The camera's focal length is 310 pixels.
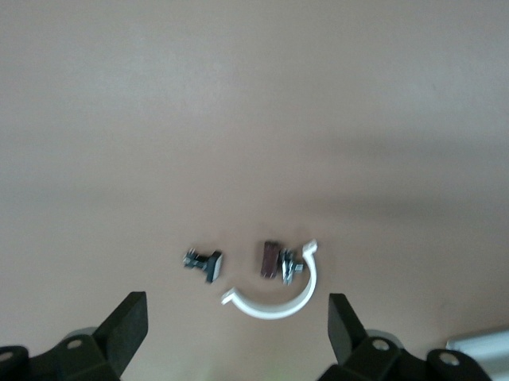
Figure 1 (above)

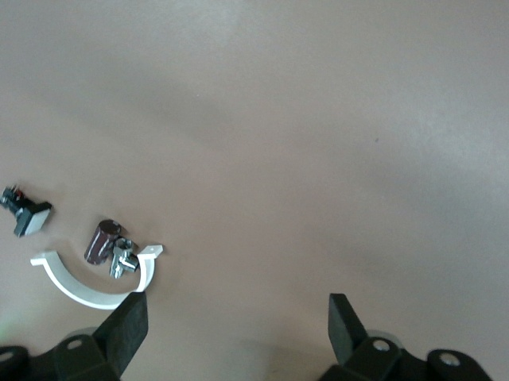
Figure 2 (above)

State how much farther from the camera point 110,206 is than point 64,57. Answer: That's about 6.4 centimeters.
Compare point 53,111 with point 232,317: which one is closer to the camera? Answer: Point 53,111 is nearer.
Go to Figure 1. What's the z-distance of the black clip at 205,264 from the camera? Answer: Roughly 54.1 centimeters from the viewpoint.
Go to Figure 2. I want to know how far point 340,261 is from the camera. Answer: Close to 39.6 centimeters.
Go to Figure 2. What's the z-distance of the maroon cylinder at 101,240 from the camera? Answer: It's about 40.7 centimeters away.
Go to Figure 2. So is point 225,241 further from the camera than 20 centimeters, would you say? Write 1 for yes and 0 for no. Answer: 1
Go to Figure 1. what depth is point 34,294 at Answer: Around 59.9 centimeters.
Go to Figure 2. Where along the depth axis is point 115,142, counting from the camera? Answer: The depth is 37.8 centimeters.
